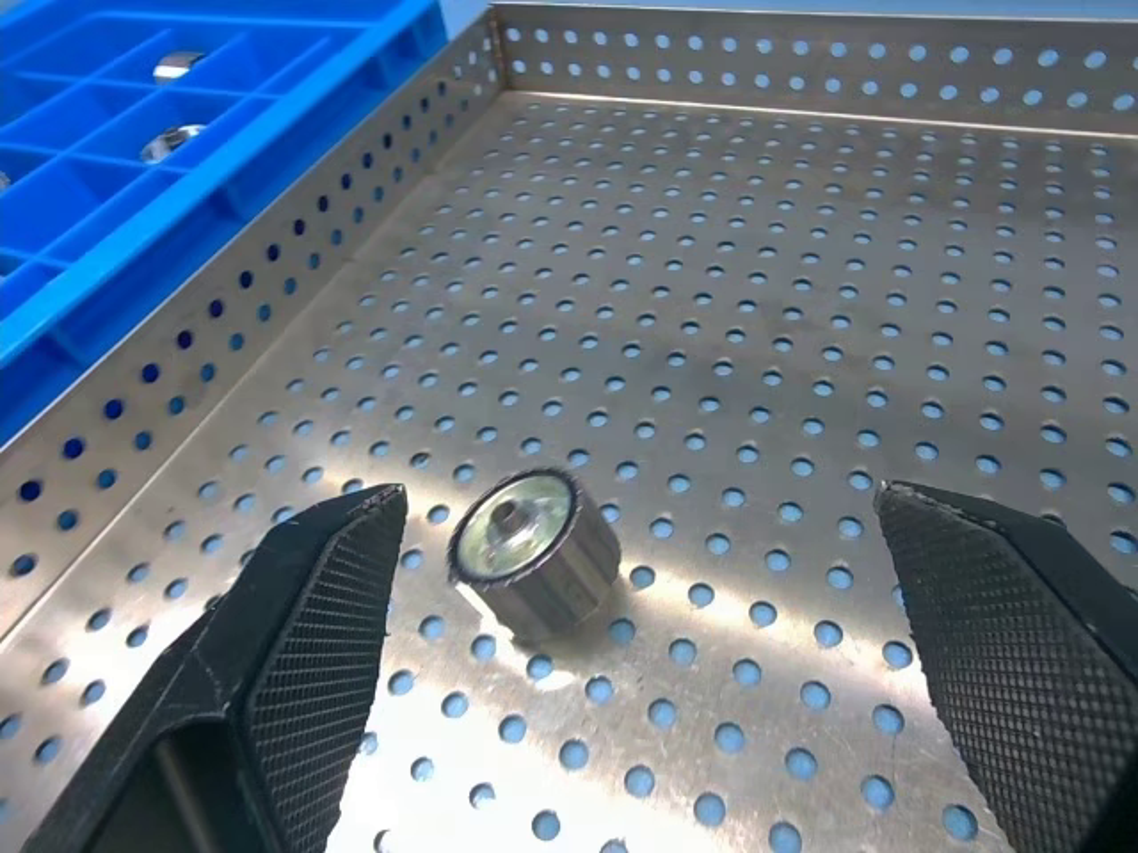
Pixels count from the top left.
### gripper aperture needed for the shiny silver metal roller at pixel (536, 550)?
3.9 cm

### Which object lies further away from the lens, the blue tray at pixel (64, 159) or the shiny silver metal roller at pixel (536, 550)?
the blue tray

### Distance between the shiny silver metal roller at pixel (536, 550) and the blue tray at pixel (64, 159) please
29.0 cm

